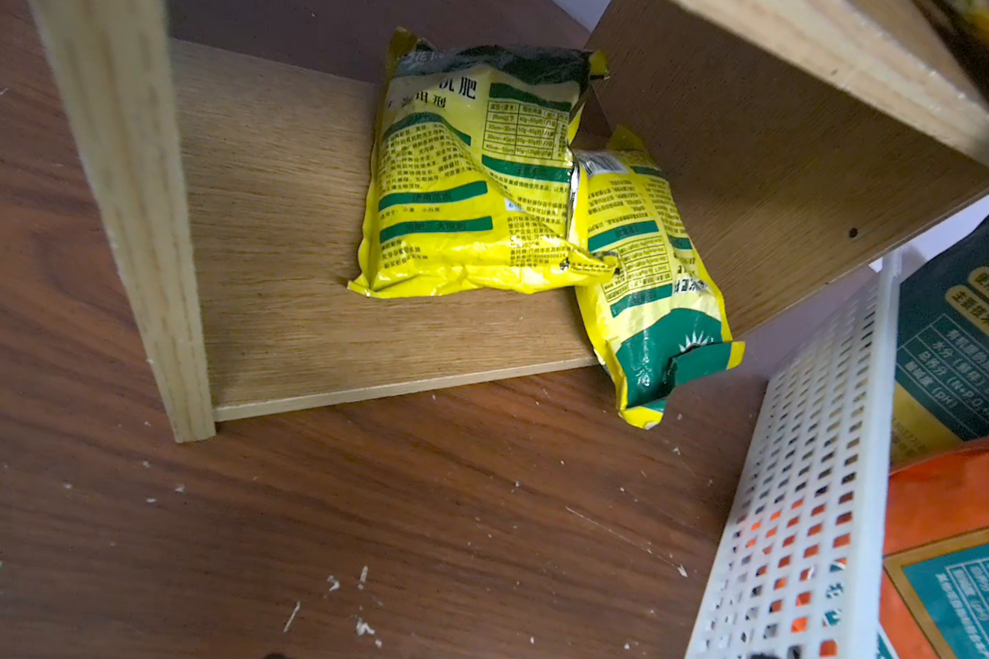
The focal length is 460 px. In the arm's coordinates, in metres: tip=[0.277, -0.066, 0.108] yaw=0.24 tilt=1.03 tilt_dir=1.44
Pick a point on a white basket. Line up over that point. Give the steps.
White basket: pixel (803, 526)
Spot straight below the gripper: (383, 642)
Gap right in the picture ≈ 0.152 m
Gap up in the picture ≈ 0.040 m
Picture right, in the arm's axes = (cos(yaw), sin(yaw)) = (cos(0.24), sin(0.24)) = (0.971, 0.238)
Picture up, in the arm's axes = (-sin(yaw), cos(yaw)) = (-0.238, 0.971)
Move = gap right * picture right + gap up * picture up = 0.152 * (0.971, 0.238) + 0.040 * (-0.238, 0.971) = (0.138, 0.075) m
New position = tip + move = (0.277, -0.066) + (0.138, 0.075) = (0.415, 0.009) m
Length of the move = sqrt(0.138^2 + 0.075^2) = 0.157 m
Already lined up (within 0.02 m)? 0.157 >= 0.02, so no
